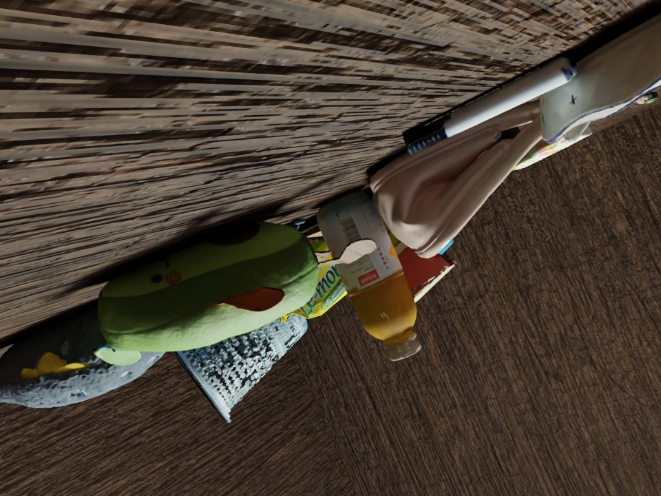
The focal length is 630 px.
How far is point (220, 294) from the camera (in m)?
0.514
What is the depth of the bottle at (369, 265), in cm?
70.1
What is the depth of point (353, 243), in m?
0.812
